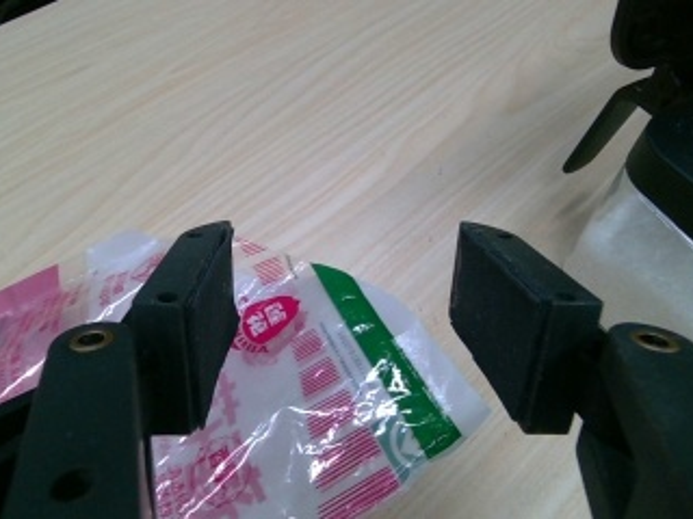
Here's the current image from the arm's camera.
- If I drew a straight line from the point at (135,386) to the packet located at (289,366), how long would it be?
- My estimate is 99 mm.
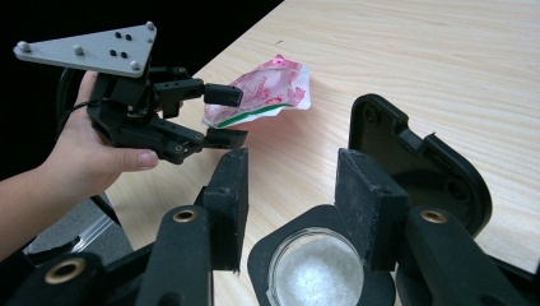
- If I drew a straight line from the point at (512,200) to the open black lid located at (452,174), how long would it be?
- My estimate is 184 mm.
